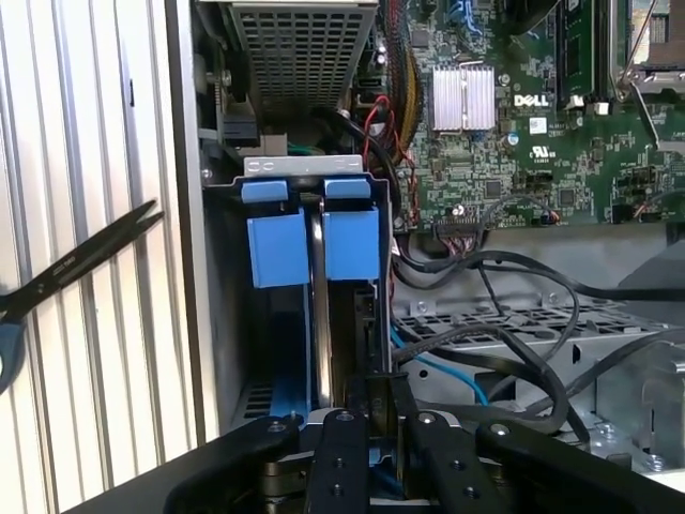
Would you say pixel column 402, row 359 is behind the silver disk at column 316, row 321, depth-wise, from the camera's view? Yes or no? Yes.
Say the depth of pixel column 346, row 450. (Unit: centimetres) 9.1 centimetres.
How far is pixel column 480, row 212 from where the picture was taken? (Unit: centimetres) 30.6 centimetres.
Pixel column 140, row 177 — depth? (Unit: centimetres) 29.6 centimetres.
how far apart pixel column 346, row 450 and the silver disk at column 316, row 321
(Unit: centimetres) 8.1 centimetres.
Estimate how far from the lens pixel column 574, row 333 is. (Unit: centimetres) 24.6 centimetres.
